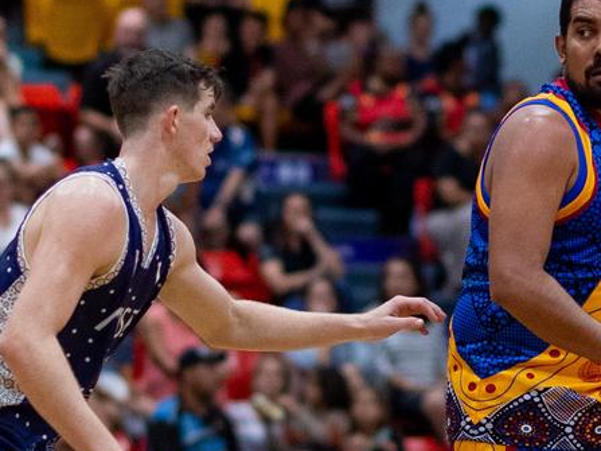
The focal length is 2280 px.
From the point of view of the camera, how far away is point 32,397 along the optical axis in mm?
4533

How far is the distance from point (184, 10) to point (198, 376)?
587 cm

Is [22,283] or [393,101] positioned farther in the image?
[393,101]

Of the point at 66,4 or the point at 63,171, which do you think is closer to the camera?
the point at 63,171

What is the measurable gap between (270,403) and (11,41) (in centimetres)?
572

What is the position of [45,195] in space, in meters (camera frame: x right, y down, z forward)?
(-0.54, -0.06, 4.84)

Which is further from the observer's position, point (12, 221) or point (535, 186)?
point (12, 221)

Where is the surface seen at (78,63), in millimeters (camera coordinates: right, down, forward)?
(-1694, -1231, 17414)

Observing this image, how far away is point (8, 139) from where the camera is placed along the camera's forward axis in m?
14.7

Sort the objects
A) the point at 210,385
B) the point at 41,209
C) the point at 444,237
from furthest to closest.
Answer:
the point at 444,237 > the point at 210,385 > the point at 41,209

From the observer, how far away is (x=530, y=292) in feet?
16.8

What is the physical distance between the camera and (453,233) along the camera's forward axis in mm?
15361

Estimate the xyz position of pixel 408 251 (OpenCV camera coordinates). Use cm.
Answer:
(75, 18, 1599)

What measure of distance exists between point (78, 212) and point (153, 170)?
28cm

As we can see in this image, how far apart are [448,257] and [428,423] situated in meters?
1.95

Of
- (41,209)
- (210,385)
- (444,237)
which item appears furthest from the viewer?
(444,237)

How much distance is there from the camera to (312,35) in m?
17.9

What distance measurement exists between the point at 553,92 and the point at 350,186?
38.6 feet

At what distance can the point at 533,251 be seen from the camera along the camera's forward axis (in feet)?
16.9

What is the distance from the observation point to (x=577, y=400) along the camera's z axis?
5280 millimetres

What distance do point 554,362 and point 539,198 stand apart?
397 mm

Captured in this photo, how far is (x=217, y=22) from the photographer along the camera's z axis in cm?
1682

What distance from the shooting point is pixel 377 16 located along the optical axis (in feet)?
64.0
